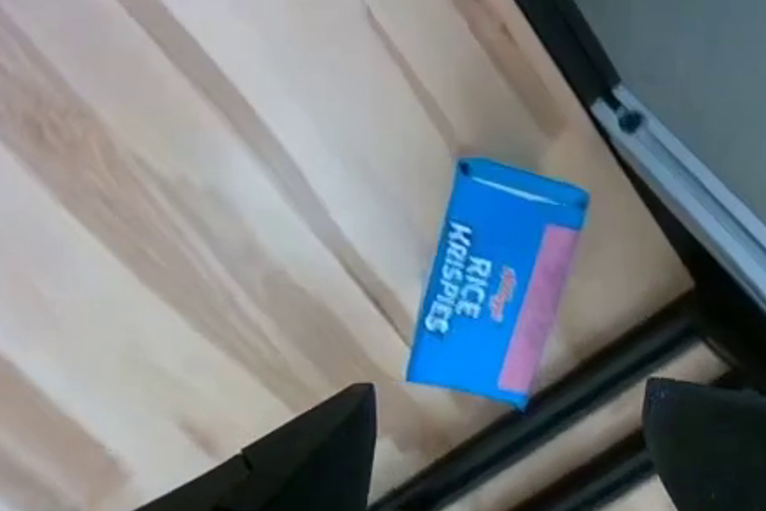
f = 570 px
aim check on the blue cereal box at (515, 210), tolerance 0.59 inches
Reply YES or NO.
NO
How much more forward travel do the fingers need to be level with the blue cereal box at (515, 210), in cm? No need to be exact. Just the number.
7
